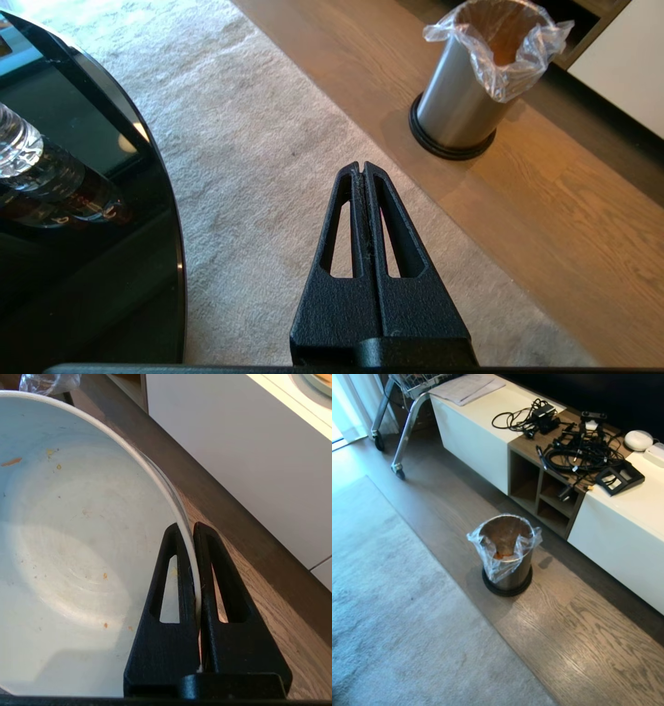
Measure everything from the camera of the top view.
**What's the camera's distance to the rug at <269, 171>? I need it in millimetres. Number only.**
837

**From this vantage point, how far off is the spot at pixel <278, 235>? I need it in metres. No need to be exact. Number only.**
0.77

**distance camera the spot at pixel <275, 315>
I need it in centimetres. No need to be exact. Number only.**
70

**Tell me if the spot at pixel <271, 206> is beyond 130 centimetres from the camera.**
no

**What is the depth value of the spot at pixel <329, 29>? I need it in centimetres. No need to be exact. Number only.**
104

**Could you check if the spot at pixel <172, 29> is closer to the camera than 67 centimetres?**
no

